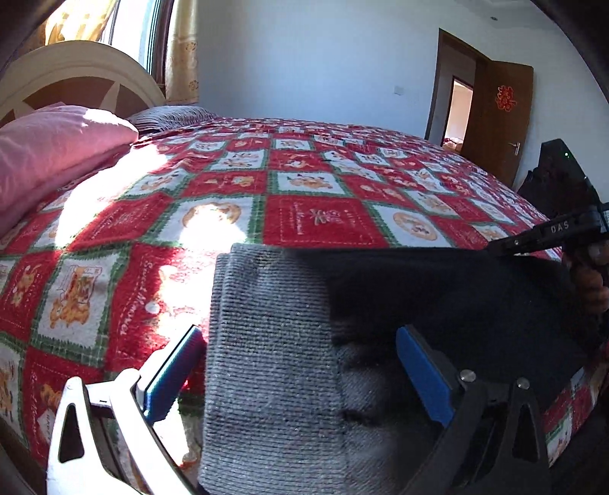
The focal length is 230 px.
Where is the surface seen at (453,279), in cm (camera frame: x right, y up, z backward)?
(10.7, -1.3, -13.3)

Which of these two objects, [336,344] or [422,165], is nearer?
[336,344]

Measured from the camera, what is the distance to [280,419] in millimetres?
70

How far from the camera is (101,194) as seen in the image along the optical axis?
22.6cm

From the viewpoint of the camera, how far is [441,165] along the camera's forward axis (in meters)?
0.541

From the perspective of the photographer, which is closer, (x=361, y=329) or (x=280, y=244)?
(x=361, y=329)

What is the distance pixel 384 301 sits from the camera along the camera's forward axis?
11.6 centimetres

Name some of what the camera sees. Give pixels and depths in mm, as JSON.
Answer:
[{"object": "dark ribbed knit pants", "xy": [419, 305], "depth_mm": 117}]

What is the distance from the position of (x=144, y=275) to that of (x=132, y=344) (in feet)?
0.162

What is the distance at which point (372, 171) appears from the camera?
37.7 centimetres

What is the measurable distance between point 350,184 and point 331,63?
224.1 cm

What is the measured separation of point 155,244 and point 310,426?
15.5 cm

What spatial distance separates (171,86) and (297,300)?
181.8 cm

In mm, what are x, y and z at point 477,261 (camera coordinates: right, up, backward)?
(148, -1, -150)

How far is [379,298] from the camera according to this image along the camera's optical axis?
11.7cm

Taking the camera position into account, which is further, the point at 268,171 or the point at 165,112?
the point at 165,112

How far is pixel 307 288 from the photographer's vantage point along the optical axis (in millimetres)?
112

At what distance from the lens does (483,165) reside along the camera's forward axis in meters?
1.980
